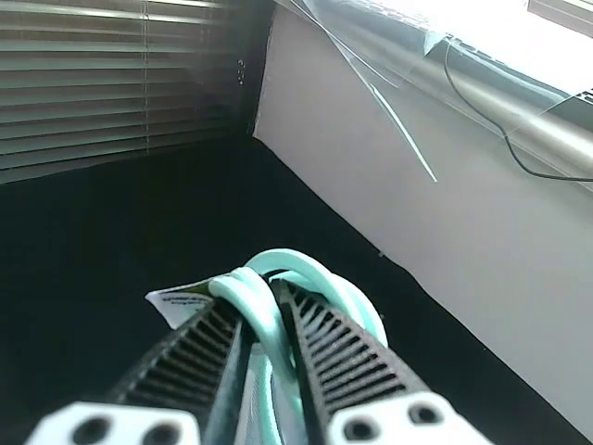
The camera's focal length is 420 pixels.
At what distance from the camera does pixel (223, 256) appear? Answer: 552 millimeters.
Pick the farther one: pixel (211, 336) or pixel (569, 279). Answer: Pixel (569, 279).
What's the depth of pixel (523, 209) in this frame? Answer: 420 millimeters.
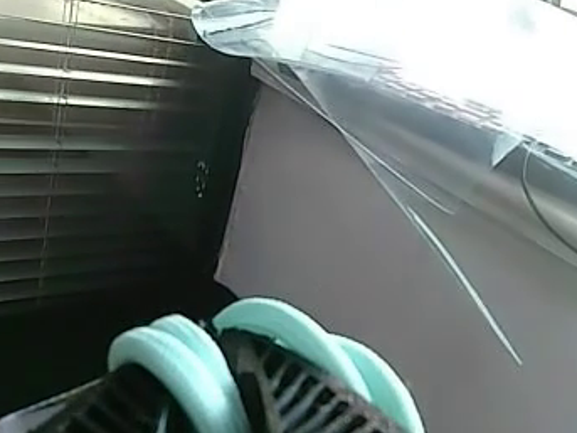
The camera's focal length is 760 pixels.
At what distance from the camera does pixel (441, 192) appear? Answer: 510 millimeters.
Pick the farther one: pixel (394, 299) or pixel (157, 314). Answer: Pixel (157, 314).
What's the depth of pixel (524, 278) in this frame? Answer: 528 millimeters.
